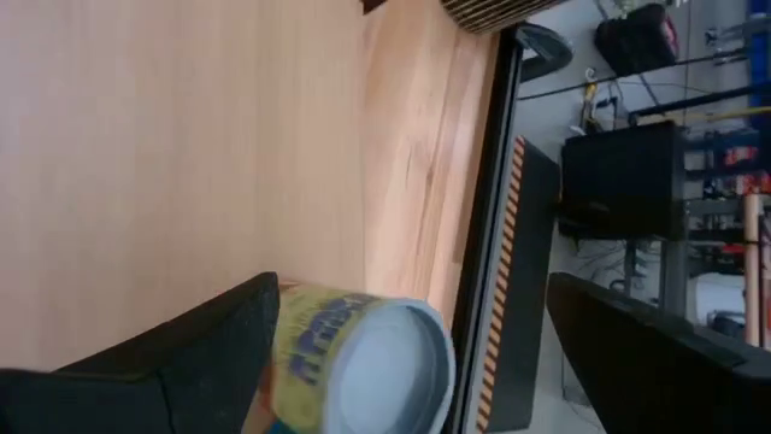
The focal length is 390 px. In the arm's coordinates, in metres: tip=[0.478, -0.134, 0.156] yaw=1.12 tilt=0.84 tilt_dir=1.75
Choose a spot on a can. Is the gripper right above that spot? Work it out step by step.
Can: at (355, 362)
Spot straight below the gripper: (249, 272)
Offset right in the image ≈ 0.007 m
Offset up in the image ≈ -0.029 m
Image right, in the arm's axes = (cos(yaw), sin(yaw)) = (cos(1.12), sin(1.12)) = (0.436, 0.900)
Image up, in the arm's axes = (-sin(yaw), cos(yaw)) = (-0.900, 0.436)
Move = offset right × image right + offset up × image up = 0.007 × (0.436, 0.900) + (-0.029) × (-0.900, 0.436) = (0.029, -0.006) m
Target = tip + move = (0.478, -0.134) + (0.029, -0.006) = (0.507, -0.140) m
Length of the move = √(0.029² + (-0.006)²) = 0.030 m
Lined up (within 0.02 m)? 0.030 ≥ 0.02, so no
